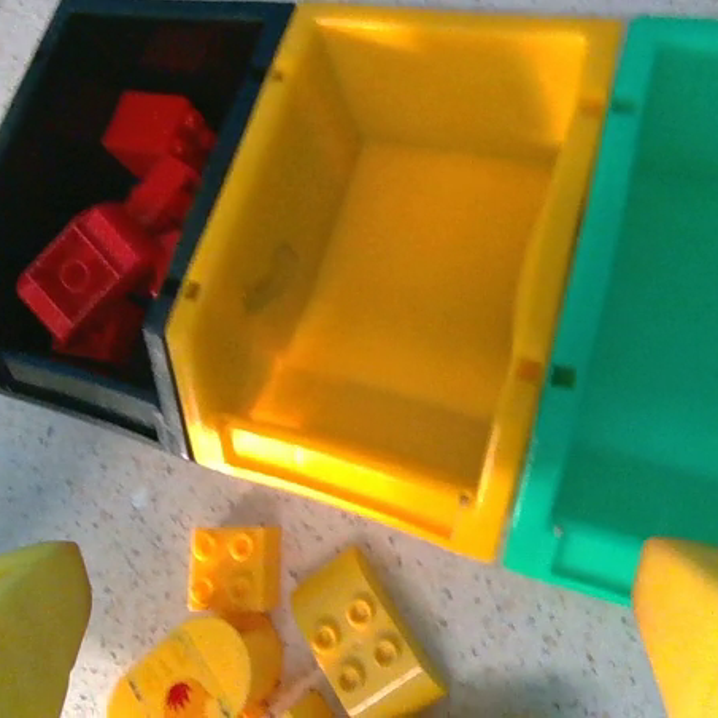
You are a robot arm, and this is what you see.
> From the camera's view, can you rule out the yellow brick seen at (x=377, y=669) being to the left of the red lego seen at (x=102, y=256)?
yes
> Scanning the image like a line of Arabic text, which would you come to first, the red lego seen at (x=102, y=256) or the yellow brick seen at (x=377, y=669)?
the yellow brick
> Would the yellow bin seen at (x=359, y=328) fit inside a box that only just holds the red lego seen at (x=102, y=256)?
no
